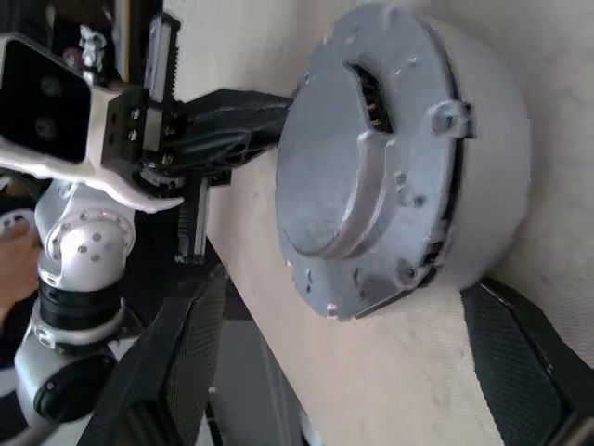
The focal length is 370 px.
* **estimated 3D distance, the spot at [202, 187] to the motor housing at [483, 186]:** 149 millimetres.
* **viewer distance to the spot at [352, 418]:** 172 millimetres.
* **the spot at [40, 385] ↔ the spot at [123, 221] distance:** 141 millimetres.
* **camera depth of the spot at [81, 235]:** 245 millimetres.
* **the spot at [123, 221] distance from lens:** 260 millimetres.
